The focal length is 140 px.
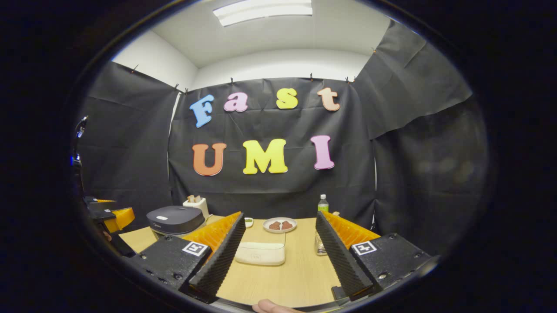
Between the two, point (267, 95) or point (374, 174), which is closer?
point (374, 174)

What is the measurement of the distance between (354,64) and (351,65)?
74mm

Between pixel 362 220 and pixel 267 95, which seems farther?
pixel 267 95

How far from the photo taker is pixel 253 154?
43.48 inches

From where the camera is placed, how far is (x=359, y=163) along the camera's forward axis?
1.03m

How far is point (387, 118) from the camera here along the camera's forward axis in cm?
76.8

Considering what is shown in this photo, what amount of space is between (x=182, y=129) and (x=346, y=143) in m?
1.47

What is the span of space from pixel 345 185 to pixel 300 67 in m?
1.59

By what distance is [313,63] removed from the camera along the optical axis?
1.38 meters

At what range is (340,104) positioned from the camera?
117.6 centimetres

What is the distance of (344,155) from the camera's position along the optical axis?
3.513 feet

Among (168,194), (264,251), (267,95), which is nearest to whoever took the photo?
(264,251)

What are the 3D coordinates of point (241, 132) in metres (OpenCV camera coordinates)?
(-0.313, -0.251, 1.119)

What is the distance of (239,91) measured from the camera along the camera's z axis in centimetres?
118.2

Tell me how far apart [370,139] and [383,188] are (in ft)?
1.59

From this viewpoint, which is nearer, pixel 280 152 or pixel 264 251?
pixel 264 251

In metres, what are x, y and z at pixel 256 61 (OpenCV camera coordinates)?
(-0.304, -1.497, 1.414)

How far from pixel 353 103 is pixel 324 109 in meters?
0.34

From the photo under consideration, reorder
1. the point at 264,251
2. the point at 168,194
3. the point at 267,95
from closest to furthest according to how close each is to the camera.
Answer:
the point at 264,251, the point at 168,194, the point at 267,95

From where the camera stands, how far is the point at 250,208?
1.03 metres

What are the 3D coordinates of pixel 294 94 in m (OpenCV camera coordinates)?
(0.149, -0.718, 1.227)

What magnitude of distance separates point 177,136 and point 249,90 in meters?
0.84

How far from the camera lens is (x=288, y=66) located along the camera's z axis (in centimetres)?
135.6
